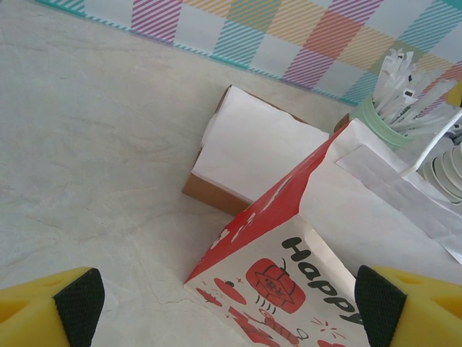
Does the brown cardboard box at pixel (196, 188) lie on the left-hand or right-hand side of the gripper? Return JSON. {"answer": "left"}
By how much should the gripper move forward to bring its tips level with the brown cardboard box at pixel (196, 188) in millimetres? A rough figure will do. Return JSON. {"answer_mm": 289}
